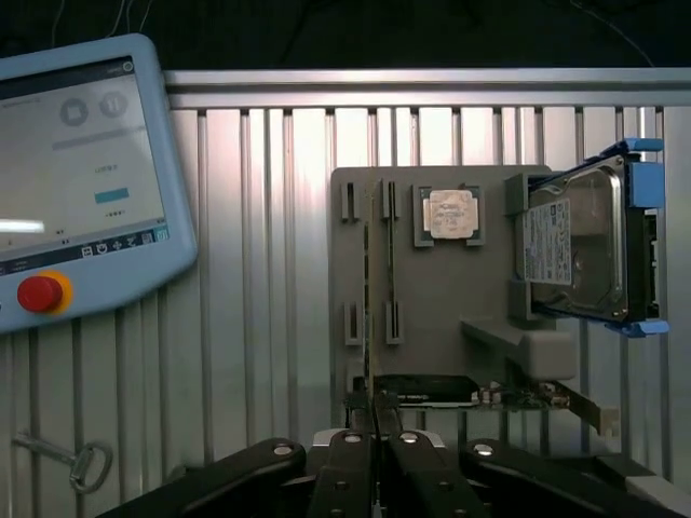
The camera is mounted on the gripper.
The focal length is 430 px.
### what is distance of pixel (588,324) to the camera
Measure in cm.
Around 40 cm.

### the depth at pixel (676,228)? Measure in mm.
That's 407 mm.

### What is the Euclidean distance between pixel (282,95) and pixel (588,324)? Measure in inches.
It comes to 14 in.

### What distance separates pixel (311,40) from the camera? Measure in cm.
119 cm from the camera.

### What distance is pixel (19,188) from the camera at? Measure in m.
That's 0.36 m.

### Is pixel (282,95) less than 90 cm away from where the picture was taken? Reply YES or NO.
YES.

